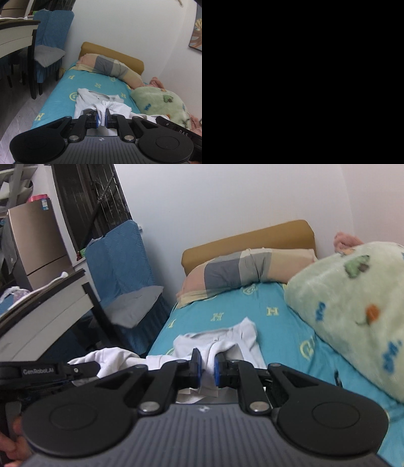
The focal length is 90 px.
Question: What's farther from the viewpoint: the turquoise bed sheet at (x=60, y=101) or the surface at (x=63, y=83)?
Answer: the surface at (x=63, y=83)

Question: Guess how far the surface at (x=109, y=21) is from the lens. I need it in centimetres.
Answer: 95.3 centimeters

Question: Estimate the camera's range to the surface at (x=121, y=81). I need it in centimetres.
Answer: 86.1 centimeters

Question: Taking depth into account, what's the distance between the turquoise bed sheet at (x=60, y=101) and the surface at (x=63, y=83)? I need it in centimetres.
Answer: 16.9 centimeters

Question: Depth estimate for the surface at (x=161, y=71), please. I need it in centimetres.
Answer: 124.0 centimeters

